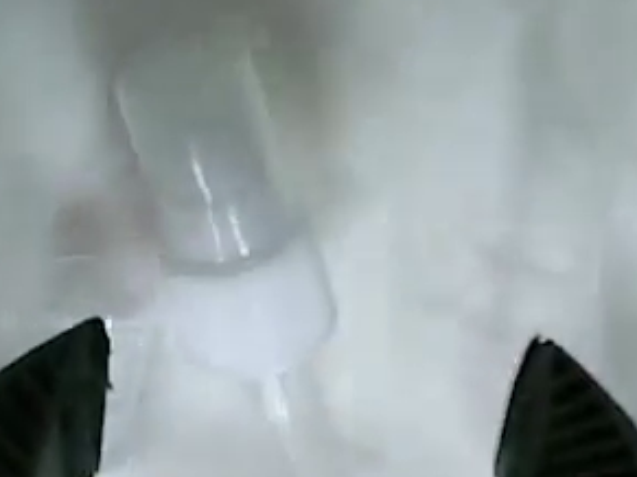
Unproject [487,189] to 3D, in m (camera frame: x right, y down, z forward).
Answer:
(0.027, -0.008, 0.166)

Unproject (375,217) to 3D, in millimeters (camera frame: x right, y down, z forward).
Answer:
(9, -3, 164)

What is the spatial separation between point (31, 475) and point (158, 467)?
72mm

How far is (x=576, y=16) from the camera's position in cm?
15.8

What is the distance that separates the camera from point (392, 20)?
15.2 centimetres

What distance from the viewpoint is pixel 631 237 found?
17.4cm

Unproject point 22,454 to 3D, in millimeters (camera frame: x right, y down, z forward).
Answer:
(-33, 24, 108)

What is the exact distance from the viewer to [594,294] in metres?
0.177

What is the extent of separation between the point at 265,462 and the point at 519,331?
5.1 centimetres

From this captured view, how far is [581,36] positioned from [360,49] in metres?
0.034

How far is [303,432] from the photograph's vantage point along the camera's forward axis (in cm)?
17.7

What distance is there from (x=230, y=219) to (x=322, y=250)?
17 mm

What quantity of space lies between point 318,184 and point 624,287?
2.27 inches

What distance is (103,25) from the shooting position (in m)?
0.144

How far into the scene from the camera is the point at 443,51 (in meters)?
0.155

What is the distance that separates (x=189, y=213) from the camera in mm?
156

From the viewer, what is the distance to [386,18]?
15.2 cm

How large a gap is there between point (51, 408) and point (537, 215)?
8.9 cm
